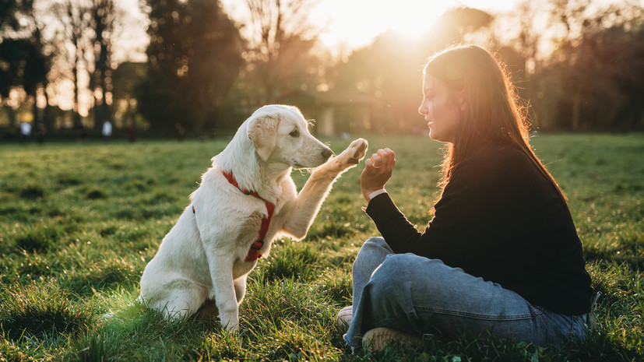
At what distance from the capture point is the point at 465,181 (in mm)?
2162

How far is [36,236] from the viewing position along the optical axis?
5129mm

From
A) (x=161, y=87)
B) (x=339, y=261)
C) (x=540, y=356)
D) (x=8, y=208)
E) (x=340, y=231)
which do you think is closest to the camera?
(x=540, y=356)

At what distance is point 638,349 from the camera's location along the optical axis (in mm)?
2301

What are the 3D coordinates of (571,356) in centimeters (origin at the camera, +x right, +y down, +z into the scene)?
(140, 99, 228)

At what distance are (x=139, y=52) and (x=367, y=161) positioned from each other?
158 feet

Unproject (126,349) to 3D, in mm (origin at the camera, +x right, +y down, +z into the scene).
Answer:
(-1190, 1029, 2475)

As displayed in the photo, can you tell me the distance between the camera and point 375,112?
5012 centimetres

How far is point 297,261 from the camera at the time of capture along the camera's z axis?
3.97m

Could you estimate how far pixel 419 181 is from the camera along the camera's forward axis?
9953 millimetres

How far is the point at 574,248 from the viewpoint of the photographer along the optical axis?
7.16ft

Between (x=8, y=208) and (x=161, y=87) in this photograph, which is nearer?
(x=8, y=208)

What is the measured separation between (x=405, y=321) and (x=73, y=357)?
1923 mm

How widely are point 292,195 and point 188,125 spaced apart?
43040mm

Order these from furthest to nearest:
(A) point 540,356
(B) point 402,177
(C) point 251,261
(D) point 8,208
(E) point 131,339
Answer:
(B) point 402,177 → (D) point 8,208 → (C) point 251,261 → (E) point 131,339 → (A) point 540,356

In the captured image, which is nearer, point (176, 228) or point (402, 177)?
point (176, 228)

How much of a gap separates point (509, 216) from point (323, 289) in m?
1.83

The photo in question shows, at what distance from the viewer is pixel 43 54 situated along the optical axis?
40.9 m

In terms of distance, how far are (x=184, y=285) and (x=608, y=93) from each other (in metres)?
59.0

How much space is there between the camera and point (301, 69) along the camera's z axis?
149ft

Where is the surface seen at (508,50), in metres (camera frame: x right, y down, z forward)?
(20.62, -14.41, 45.03)

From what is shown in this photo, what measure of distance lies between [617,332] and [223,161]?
2.88 meters

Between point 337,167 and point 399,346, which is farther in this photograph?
point 337,167
